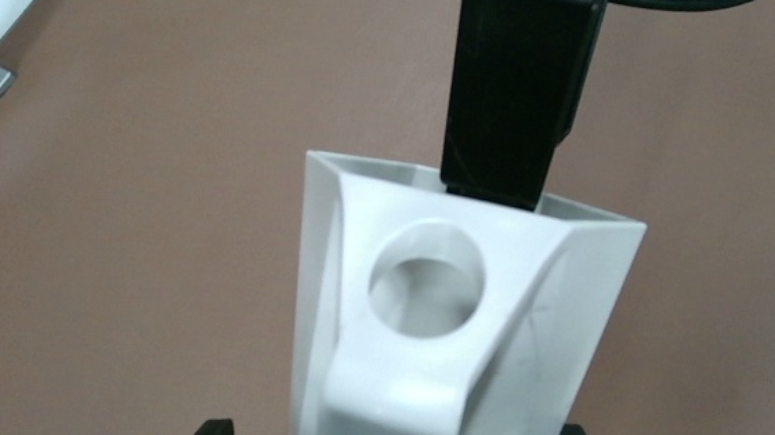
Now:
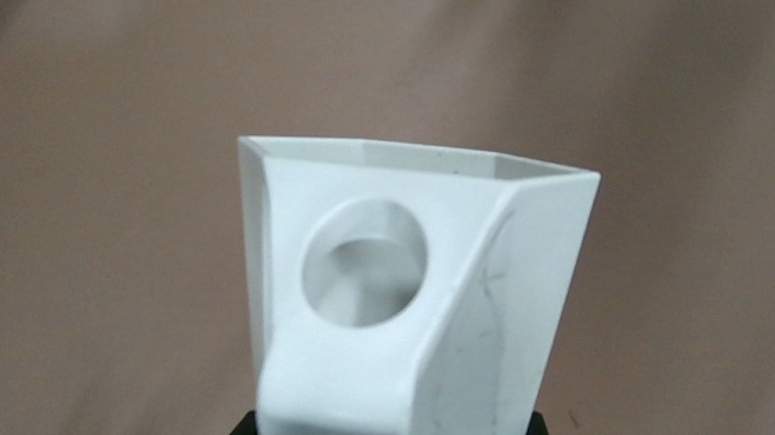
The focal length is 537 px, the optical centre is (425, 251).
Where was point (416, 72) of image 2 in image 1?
hidden
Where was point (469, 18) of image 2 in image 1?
[366, 124]
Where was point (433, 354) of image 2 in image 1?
moved
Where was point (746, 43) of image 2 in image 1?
[655, 116]
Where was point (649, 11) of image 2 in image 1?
hidden
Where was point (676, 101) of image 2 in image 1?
[585, 182]
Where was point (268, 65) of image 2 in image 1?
[169, 192]
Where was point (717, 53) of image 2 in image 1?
[625, 129]
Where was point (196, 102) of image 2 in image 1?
[100, 235]
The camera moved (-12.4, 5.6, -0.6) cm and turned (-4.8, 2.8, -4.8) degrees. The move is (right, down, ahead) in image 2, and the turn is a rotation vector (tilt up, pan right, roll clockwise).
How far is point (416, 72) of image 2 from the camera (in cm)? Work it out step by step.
Match in image 1: hidden, so can't triangulate
Depth by eye ≈ 54.8 cm
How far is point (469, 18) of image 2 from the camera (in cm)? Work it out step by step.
Match in image 1: (366, 124)
Lens distortion: small
Corrected for the turn = (366, 124) rotated by (4.8, -2.8, 4.8) degrees = (351, 69)
Parallax in x = 351 - 469 = -118 px
Pixels from centre = 351 - 425 = -74 px
Depth = (focal length × move right - pixels from centre × move ahead) / parallax = (537 × (-12.4) - (-74) × (-0.6)) / (-118) = (-6658.8 - 44.4) / (-118) = -6703.2 / (-118) = 56.8 cm
